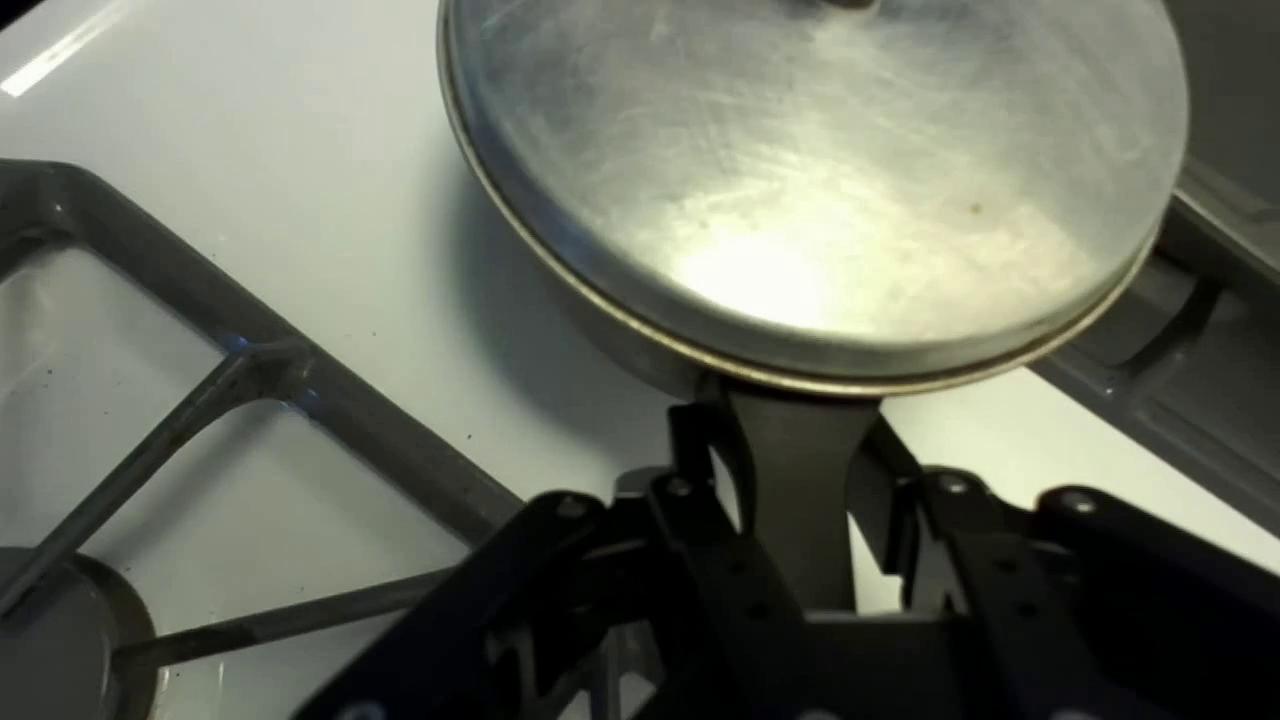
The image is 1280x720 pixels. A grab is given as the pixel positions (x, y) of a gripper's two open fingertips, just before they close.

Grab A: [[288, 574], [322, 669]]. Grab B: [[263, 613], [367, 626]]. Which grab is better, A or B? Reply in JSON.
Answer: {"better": "A", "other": "too_narrow"}

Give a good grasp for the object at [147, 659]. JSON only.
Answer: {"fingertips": [[310, 568], [321, 673]]}

